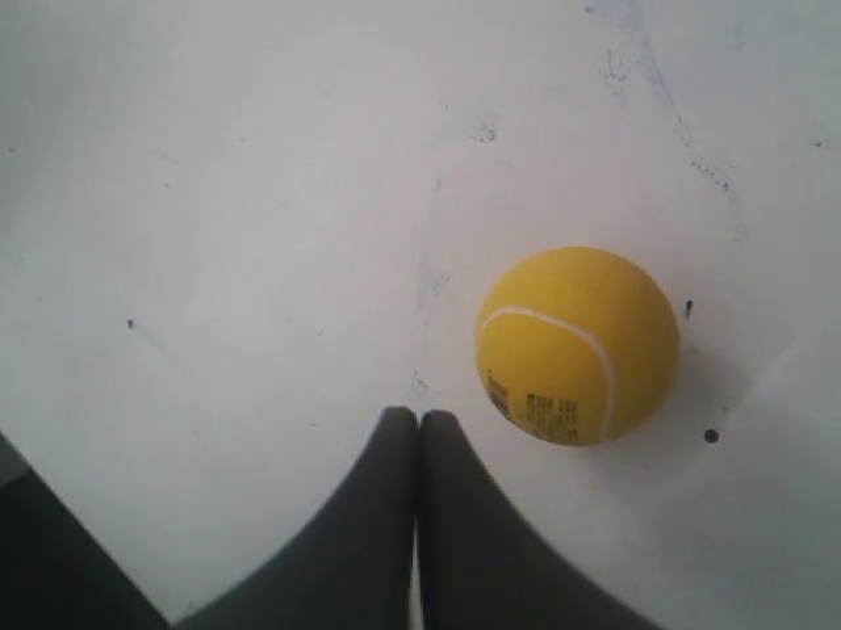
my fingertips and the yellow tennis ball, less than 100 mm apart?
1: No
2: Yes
2: Yes
